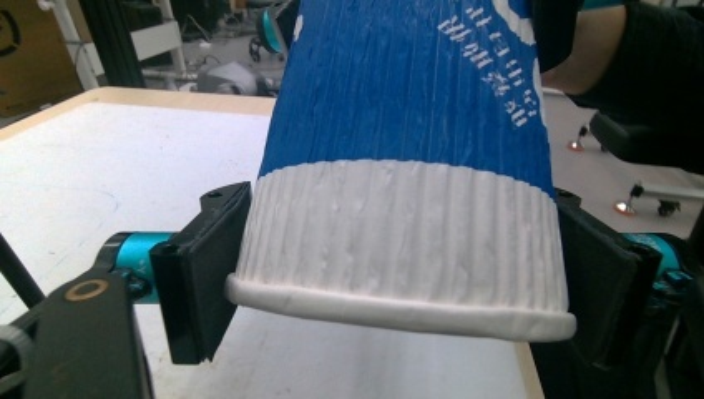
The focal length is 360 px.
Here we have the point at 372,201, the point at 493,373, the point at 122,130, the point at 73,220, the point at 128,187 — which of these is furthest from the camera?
the point at 122,130

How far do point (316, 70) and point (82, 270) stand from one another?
253 mm

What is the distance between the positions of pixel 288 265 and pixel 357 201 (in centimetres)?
1.7

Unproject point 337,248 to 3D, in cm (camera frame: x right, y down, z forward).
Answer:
(-0.2, 0.8, 6.2)

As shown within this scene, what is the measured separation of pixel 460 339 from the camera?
0.208m

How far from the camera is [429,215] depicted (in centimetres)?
6.2

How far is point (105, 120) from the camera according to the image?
0.441 metres

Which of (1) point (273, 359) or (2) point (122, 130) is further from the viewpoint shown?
(2) point (122, 130)

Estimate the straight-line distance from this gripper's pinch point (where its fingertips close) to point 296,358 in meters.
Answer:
0.120

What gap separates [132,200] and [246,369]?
0.201 meters

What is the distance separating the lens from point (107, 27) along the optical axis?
3.535ft

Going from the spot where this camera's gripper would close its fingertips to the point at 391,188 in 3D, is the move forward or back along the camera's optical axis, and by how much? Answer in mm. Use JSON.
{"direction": "back", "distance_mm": 50}

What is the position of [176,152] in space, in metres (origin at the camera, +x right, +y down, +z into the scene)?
(-0.186, -0.050, 0.380)

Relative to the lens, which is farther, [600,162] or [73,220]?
[600,162]

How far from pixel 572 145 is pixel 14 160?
2.106 meters

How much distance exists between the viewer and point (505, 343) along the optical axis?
207mm

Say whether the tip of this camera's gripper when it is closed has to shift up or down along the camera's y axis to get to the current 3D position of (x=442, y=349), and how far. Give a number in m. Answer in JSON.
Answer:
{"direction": "down", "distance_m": 0.077}

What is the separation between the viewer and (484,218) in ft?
0.205

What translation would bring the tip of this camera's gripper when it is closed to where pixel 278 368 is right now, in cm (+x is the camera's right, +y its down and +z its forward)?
(-4.9, 8.2, 7.7)

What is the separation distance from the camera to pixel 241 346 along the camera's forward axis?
0.200 m

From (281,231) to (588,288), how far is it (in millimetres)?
62

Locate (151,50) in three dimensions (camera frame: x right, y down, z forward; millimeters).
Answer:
(-1185, -878, 2114)

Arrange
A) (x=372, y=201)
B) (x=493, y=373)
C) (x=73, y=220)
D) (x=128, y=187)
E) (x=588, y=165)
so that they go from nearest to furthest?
1. (x=372, y=201)
2. (x=493, y=373)
3. (x=73, y=220)
4. (x=128, y=187)
5. (x=588, y=165)

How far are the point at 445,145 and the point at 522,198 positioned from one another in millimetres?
17

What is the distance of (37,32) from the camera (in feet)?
6.179

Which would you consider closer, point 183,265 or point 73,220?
point 183,265

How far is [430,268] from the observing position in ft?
0.194
